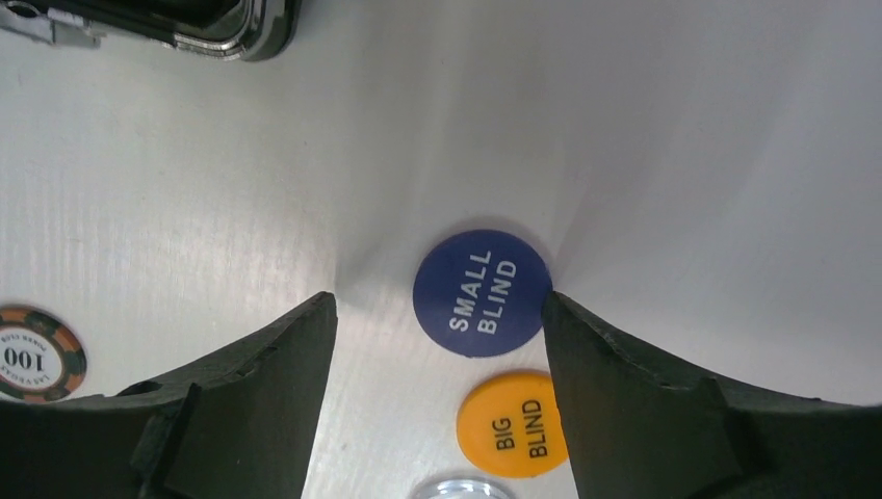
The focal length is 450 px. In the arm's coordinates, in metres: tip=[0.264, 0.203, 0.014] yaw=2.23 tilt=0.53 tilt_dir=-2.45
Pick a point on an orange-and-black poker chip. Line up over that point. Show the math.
Orange-and-black poker chip: at (41, 348)
Where the gripper would land: (440, 292)
Offset right in the picture ~ -0.148 m
Offset up in the picture ~ -0.023 m
Picture right, in the arm's axes = (cos(yaw), sin(yaw)) = (cos(2.23), sin(2.23)) = (-0.612, 0.790)
Picture up, in the arm's axes = (-sin(yaw), cos(yaw)) = (-0.790, -0.612)
Move = offset right * picture right + offset up * picture up = -0.148 * (-0.612, 0.790) + (-0.023) * (-0.790, -0.612) = (0.109, -0.103) m
Goal = tip + move = (0.264, 0.203) + (0.109, -0.103) = (0.373, 0.100) m
Length of the move = sqrt(0.109**2 + (-0.103)**2) = 0.150 m
Already lined up (within 0.02 m)? 0.150 >= 0.02, so no
